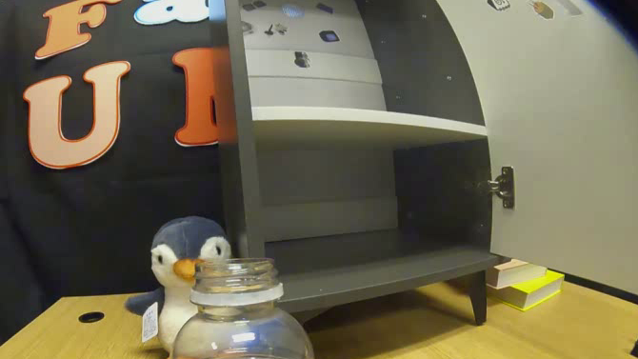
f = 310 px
Distance, the spot at pixel (77, 183) to the plush penguin seen at (182, 263)? Give it in centimeters. Roughly is fine. Reply in plain English. Answer: Straight-line distance, the spot at pixel (77, 183) to the plush penguin seen at (182, 263): 52 cm.
Distance, the spot at pixel (118, 136) to the spot at pixel (441, 145)? Give it in centimeters. Roughly is fine. Reply in plain English. Answer: Straight-line distance, the spot at pixel (118, 136) to the spot at pixel (441, 145): 69 cm.
Distance, the spot at pixel (346, 31) to the spot at pixel (189, 25)? Give it in centimeters. Roughly is fine. Reply in plain English. Answer: Straight-line distance, the spot at pixel (346, 31) to the spot at pixel (189, 25): 42 cm.
Distance, the spot at pixel (151, 299) to the spot at pixel (207, 305)? Give it in centimeters. Roughly is fine. Reply in plain English. Answer: Straight-line distance, the spot at pixel (151, 299) to the spot at pixel (207, 305): 30 cm.
